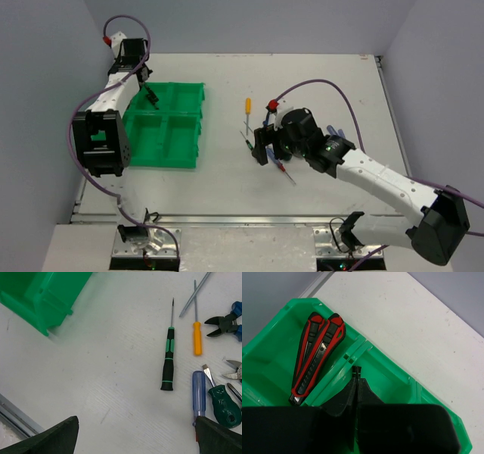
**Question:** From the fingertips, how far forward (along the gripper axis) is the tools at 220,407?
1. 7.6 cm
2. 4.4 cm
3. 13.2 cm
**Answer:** 1. 7.6 cm

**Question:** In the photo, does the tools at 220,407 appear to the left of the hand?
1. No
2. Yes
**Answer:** 1. No

